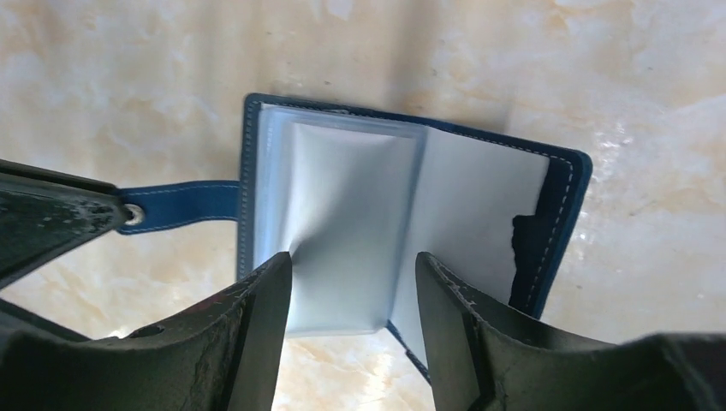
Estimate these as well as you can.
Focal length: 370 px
What's the distance to pixel (386, 184) from the camera position (cm)? Digits only. 15.5
the depth at pixel (656, 205) (cm)? Digits only. 14.2
Estimate the true distance between pixel (253, 384) and pixel (421, 296). (in cm) Digits only. 6.4
Does the camera see pixel (253, 384) at a greater distance than pixel (368, 24)? Yes or no? No.
How far off is pixel (363, 390) from pixel (368, 24) (cm)? Digits only. 18.8
What's the depth to pixel (363, 390) (cm)? Digits only. 20.7
Which sits further from the lens, pixel (421, 296) or pixel (136, 191)? pixel (136, 191)
Kindly provide the distance between pixel (656, 205) and pixel (136, 191). (in cm) Digits only. 21.0
